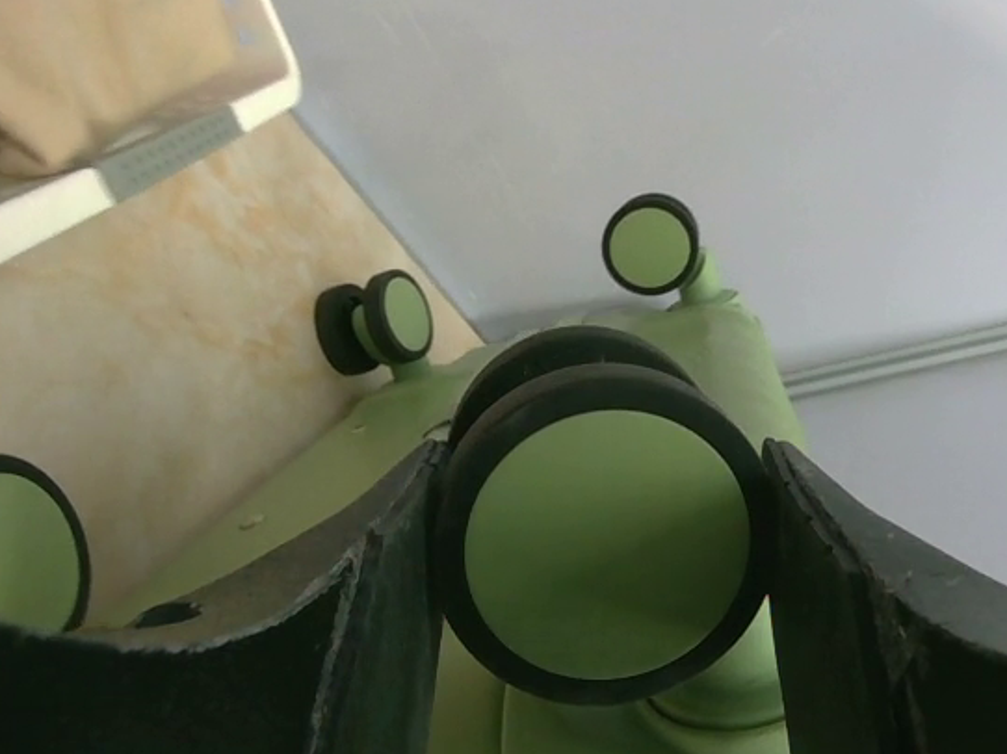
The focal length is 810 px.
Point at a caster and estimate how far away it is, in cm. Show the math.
Position in the image: (604, 552)
Opposite edges: (602, 363), (602, 702)
Apparent span = 702 - 363 = 339 px
Physical span ≈ 5.3 cm
Depth = focal length · physical span / apparent span = 810 · 5.3 / 339 = 12.7 cm
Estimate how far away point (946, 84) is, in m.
0.622
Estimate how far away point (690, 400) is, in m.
0.119
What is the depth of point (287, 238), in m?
0.452
